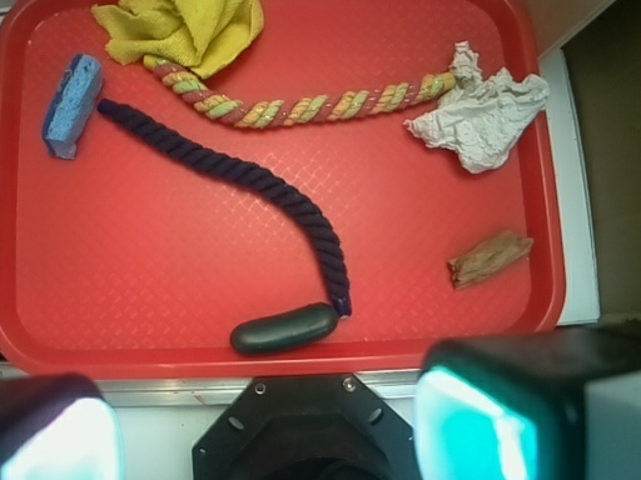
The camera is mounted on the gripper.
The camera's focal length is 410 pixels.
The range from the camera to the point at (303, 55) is 31.1 centimetres.
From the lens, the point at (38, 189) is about 27.4 centimetres away.
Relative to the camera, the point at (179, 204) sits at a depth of 28.6 centimetres.
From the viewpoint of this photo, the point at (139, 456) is 26.5 centimetres away.
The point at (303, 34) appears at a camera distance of 31.2 centimetres.
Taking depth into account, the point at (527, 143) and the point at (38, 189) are 35.9 centimetres apart.
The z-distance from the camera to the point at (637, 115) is 28.6 centimetres.
